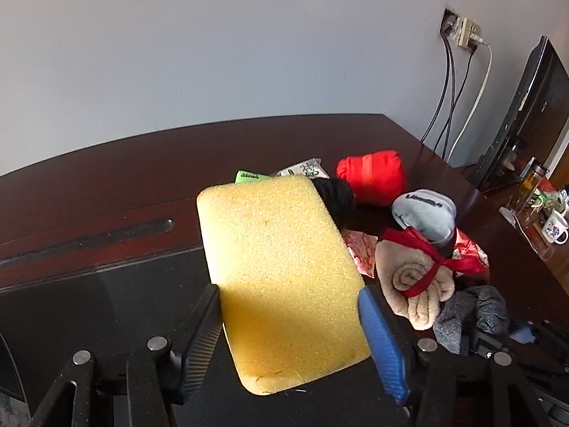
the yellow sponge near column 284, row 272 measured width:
6 centimetres
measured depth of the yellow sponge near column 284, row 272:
11 centimetres
